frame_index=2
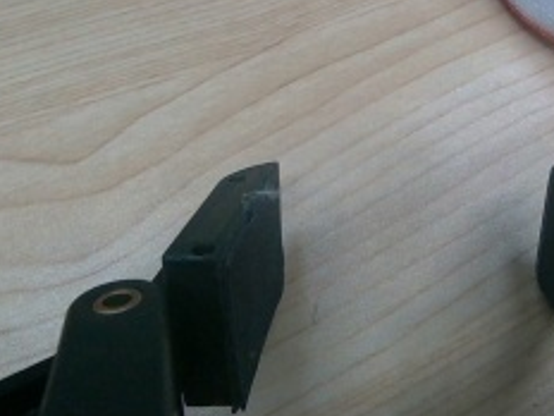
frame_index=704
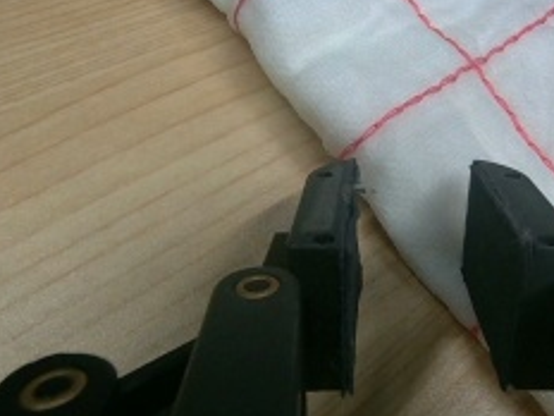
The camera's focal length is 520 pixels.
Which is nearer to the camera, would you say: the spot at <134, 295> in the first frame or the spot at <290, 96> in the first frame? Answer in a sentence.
Depth-wise, of the spot at <134, 295> in the first frame and the spot at <290, 96> in the first frame, the nearer is the spot at <134, 295> in the first frame.
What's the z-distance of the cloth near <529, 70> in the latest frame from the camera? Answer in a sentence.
The depth of the cloth near <529, 70> in the latest frame is 12.7 centimetres.
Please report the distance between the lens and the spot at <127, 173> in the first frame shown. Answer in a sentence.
From where the picture was taken, the spot at <127, 173> in the first frame shown is about 12.7 centimetres away.
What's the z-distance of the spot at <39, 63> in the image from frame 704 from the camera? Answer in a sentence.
The spot at <39, 63> in the image from frame 704 appears at a camera distance of 13.3 centimetres.
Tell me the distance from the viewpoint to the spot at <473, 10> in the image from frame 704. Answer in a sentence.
From the lens, the spot at <473, 10> in the image from frame 704 is about 13.1 centimetres away.
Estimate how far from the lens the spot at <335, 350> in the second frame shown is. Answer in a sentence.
The picture puts the spot at <335, 350> in the second frame shown at a depth of 7.5 centimetres.
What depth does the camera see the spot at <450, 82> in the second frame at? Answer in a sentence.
The scene depth at the spot at <450, 82> in the second frame is 12.2 centimetres.
